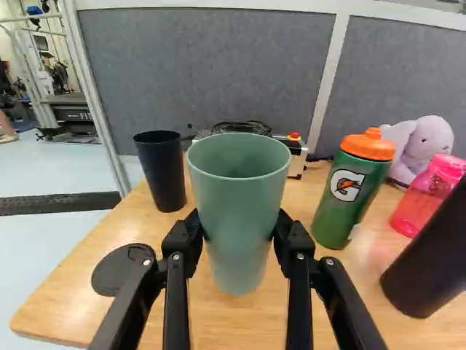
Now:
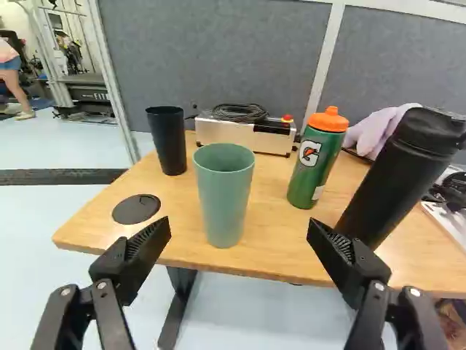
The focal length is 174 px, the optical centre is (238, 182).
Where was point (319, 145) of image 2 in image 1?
[361, 176]
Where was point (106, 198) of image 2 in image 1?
[84, 254]
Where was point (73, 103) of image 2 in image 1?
[57, 124]
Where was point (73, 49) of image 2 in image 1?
[60, 69]
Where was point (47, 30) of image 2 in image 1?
[32, 51]
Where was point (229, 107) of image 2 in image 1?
[229, 126]
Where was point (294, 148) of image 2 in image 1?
[305, 168]
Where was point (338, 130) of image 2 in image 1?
[385, 158]
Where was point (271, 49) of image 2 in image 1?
[271, 63]
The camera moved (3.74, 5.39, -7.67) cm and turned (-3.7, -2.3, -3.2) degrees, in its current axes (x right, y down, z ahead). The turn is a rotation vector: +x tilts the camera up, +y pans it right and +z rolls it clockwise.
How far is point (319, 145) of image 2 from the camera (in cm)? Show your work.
In image 1: (361, 176)
Lens distortion: small
Corrected for the turn = (361, 176) rotated by (3.7, 2.3, 3.2) degrees = (373, 172)
Disparity in x = 373 - 319 = 54 px
Pixels from centre = 373 - 238 = 135 px
Depth = (focal length * move right - pixels from centre * move ahead) / disparity = (174 * 3.74 - 135 * (-7.67)) / 54 = (650.76 - (-1035.45)) / 54 = 1686.21 / 54 = 31.2 cm
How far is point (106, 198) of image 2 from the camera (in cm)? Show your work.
In image 1: (84, 254)
Lens distortion: small
Corrected for the turn = (84, 254) rotated by (3.7, 2.3, 3.2) degrees = (96, 231)
Disparity in y = 231 - 198 = 33 px
Pixels from centre = 231 - 182 = 49 px
Depth = (focal length * move down - pixels from centre * move ahead) / disparity = (174 * 5.39 - 49 * (-7.67)) / 33 = (937.86 - (-375.83)) / 33 = 1313.69 / 33 = 39.8 cm
